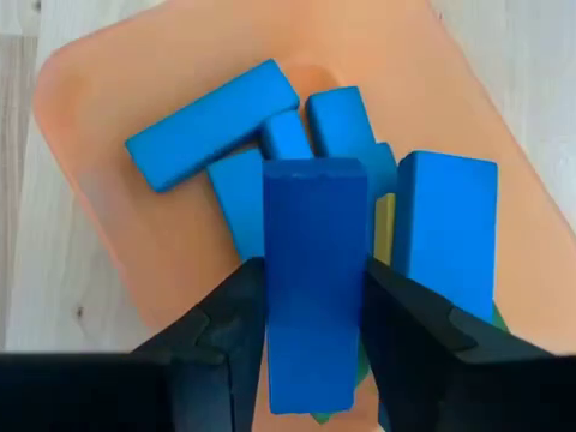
In camera coordinates, the long blue block @ (307, 228) has a depth of 9.3 centimeters.
The camera sees the orange bin @ (117, 180) at a depth of 17.1 centimeters.
The point at (42, 60) is at a depth of 17.4 centimeters.
In camera coordinates, the point at (138, 336) has a depth of 16.4 centimeters.
The segment joining the long blue block @ (307, 228) and the orange bin @ (117, 180) has a length of 11.5 centimeters.
The range from the camera to the point at (303, 365) is 10.4 centimeters.
